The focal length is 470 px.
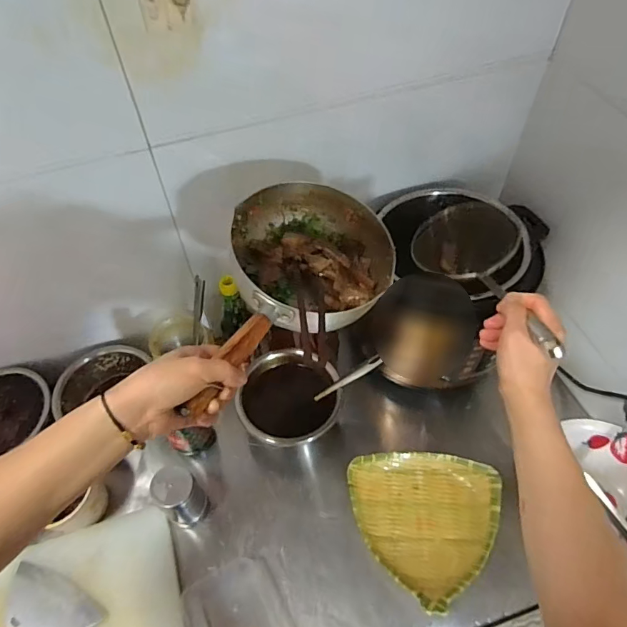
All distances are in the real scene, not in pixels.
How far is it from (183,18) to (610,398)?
784 mm

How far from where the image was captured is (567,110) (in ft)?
2.337

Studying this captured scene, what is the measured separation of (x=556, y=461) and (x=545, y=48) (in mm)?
592

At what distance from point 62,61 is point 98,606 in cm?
66.8

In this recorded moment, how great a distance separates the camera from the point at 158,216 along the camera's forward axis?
0.673 meters

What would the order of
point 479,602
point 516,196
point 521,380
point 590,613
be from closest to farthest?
point 590,613, point 521,380, point 479,602, point 516,196

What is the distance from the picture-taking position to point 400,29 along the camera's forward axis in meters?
0.609

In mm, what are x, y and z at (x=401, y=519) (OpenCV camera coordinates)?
(131, 309, 681)

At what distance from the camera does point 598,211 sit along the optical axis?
28.37 inches

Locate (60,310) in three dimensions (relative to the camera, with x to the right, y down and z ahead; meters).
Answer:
(-0.478, -0.005, 0.860)

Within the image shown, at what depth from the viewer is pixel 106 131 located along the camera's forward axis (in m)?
0.564

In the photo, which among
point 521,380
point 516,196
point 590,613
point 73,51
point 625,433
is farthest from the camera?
point 516,196

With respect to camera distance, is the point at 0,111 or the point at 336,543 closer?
the point at 0,111

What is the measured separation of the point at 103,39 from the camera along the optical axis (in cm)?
50.0

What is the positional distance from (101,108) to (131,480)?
56.2 centimetres

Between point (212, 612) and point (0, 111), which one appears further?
point (212, 612)

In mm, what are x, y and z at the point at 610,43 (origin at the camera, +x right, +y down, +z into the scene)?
(368, -333, 621)

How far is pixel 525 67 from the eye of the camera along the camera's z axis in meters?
0.714

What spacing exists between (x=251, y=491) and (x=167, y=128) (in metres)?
0.534

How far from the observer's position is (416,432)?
0.906 m

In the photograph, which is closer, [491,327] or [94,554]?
[491,327]

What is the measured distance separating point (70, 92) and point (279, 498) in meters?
0.606

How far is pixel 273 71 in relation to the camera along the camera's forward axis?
0.585 meters
